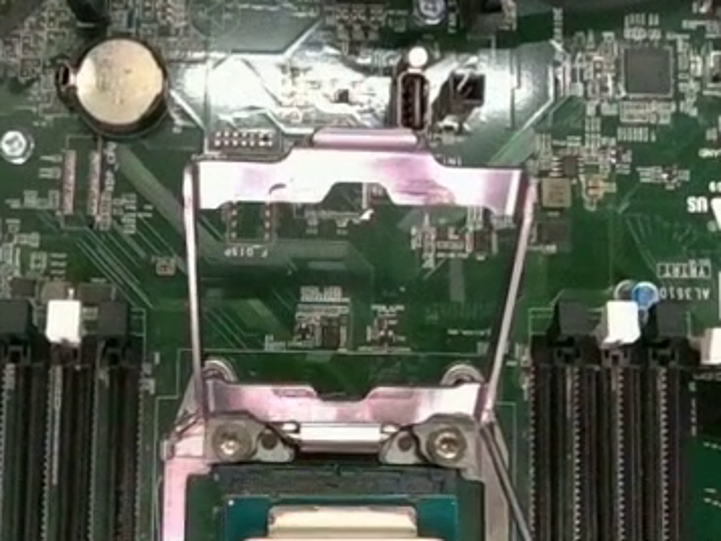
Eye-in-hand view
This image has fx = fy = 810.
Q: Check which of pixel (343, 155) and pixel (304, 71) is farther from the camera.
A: pixel (304, 71)
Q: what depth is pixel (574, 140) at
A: 19.1cm
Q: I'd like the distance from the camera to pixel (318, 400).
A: 17.6cm
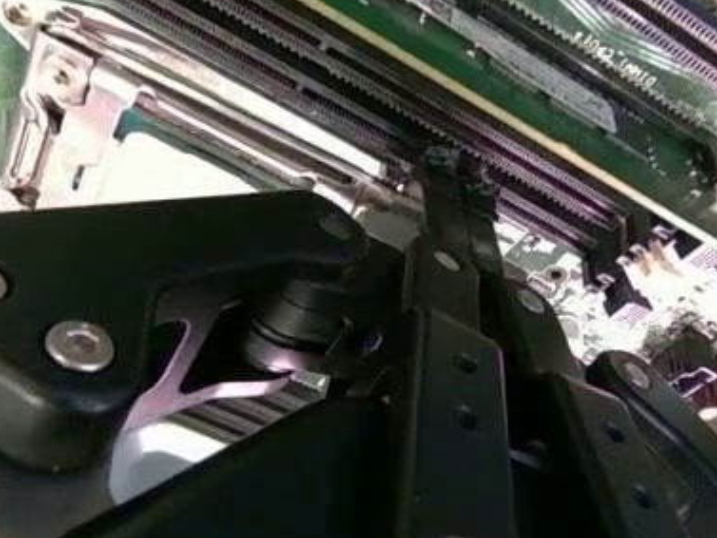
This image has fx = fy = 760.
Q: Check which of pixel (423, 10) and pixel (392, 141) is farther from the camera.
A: pixel (392, 141)
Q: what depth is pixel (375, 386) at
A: 9.5cm
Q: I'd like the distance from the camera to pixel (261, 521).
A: 6.8cm
